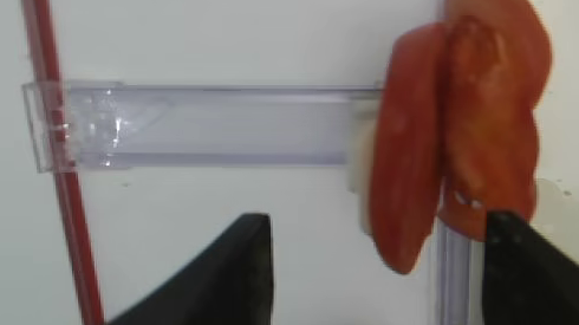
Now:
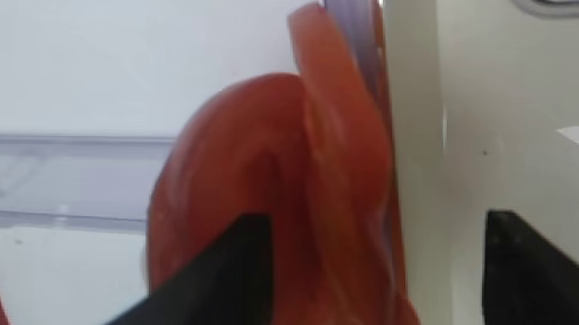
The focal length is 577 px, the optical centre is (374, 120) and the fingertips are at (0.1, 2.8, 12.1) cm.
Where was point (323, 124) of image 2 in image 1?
[499, 49]
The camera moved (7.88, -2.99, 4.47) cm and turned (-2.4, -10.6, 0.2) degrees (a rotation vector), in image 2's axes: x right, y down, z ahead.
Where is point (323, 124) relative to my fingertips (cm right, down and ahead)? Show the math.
In image 1: (499, 49)
Lens distortion: small
Without the rotation = (499, 49) rotated by (2.4, 10.6, -0.2) degrees = (618, 19)
Disparity in x = 618 - 323 = 295 px
Pixels from centre = 618 - 374 = 244 px
Depth = (focal length * move right - pixels from centre * move ahead) / disparity = (577 * 7.88 - 244 * 4.47) / 295 = (4546.76 - 1090.68) / 295 = 3456.08 / 295 = 11.7 cm
Right of the camera = (x - centre x) * depth / focal length = (323 - 374) * 11.7 / 577 = -1.0 cm
Down from the camera = (y - centre y) * depth / focal length = (124 - 120) * 11.7 / 577 = 0.1 cm
From the fingertips = (right, down, depth) - fingertips = (-1.0, 0.1, 11.7) - (0.1, 2.8, 12.1) = (-1.1, -2.7, -0.4) cm
Would the fingertips close on that exact spot? no
